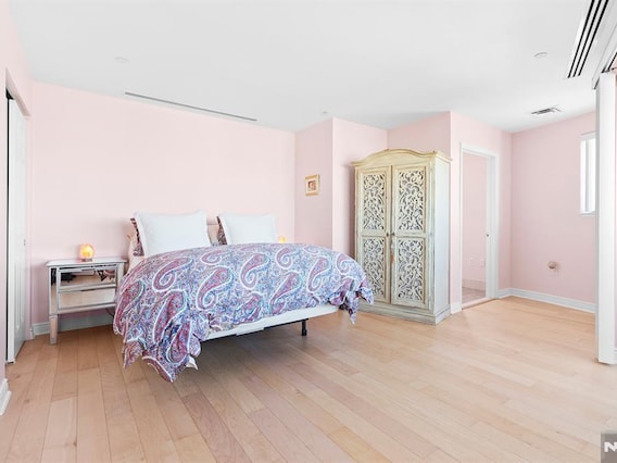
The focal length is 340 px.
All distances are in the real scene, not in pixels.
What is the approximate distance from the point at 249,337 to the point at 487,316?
2624 mm

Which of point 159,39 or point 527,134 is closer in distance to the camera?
point 159,39

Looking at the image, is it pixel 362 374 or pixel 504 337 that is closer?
pixel 362 374

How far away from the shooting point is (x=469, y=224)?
5.46 m

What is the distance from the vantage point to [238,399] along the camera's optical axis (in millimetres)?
2043

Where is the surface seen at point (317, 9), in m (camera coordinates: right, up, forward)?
(0.06, 1.40, 2.17)

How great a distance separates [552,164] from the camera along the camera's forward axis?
439cm

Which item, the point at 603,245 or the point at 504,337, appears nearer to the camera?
the point at 603,245

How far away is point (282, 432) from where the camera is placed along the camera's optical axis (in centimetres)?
170

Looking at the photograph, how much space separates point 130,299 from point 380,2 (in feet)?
7.80

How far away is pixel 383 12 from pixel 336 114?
207 centimetres

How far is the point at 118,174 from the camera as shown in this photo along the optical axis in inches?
148

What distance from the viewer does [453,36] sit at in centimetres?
242

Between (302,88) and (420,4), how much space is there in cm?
154

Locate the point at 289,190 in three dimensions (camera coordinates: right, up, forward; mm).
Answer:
(-268, 588, 4969)

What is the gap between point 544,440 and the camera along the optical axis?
1.57 meters

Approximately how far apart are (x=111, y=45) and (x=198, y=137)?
160cm

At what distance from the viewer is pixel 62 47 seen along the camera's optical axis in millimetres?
2719

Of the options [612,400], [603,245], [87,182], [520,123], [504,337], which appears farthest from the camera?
[520,123]

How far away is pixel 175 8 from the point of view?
2.21m

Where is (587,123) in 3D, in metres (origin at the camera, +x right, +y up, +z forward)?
(3.39, 1.31, 4.03)

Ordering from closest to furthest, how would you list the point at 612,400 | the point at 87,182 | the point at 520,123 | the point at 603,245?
the point at 612,400 → the point at 603,245 → the point at 87,182 → the point at 520,123

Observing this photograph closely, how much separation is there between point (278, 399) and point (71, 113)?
3419 mm
